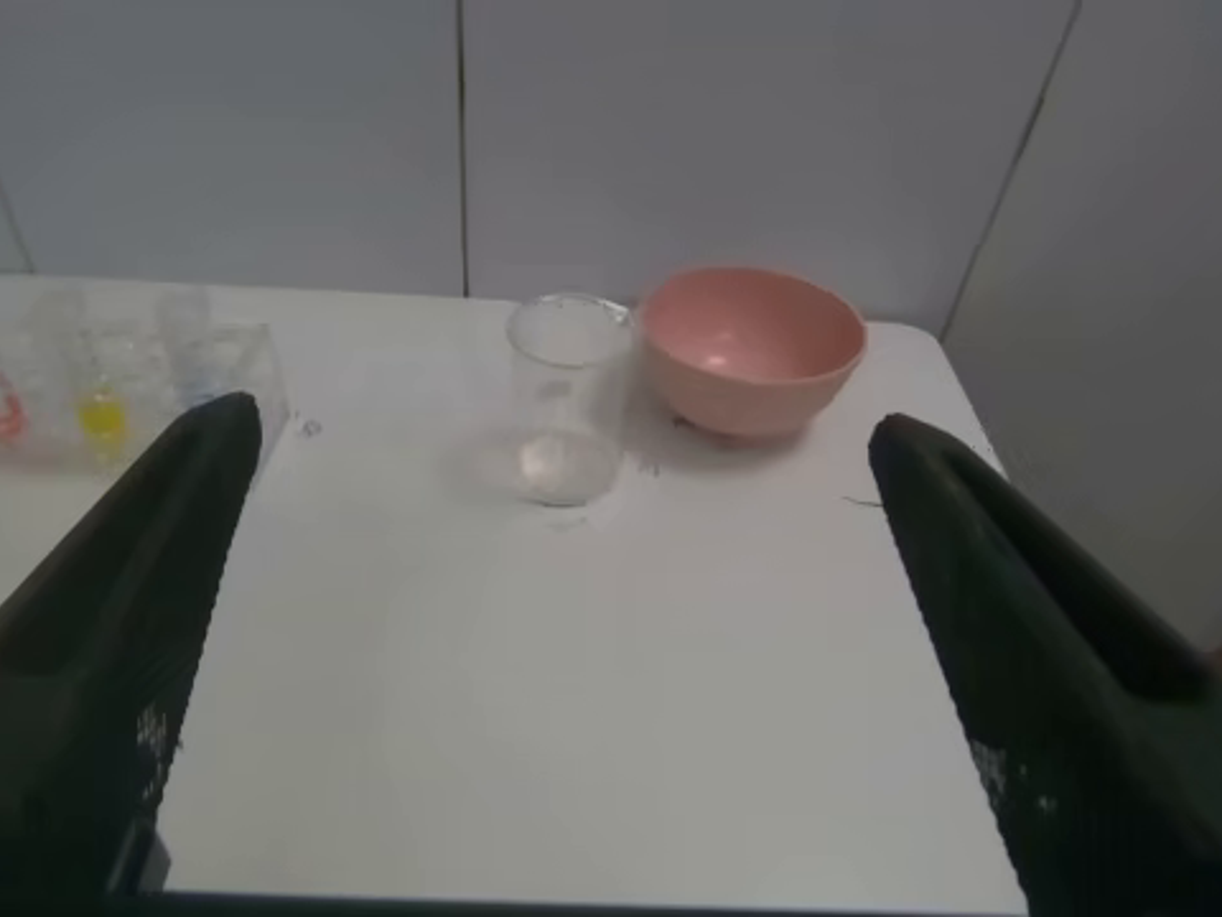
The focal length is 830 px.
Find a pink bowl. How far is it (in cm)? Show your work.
Position in the image: (752, 334)
Opposite edges: (645, 352), (861, 352)
Apparent size = 861 - 645 = 216 px
Actual size ≈ 14.6 cm
Distance from the camera = focal length * actual size / apparent size = 830 * 14.6 / 216 = 56.1 cm
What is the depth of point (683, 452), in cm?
55.6
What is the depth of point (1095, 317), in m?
0.654
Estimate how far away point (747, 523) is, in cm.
50.5
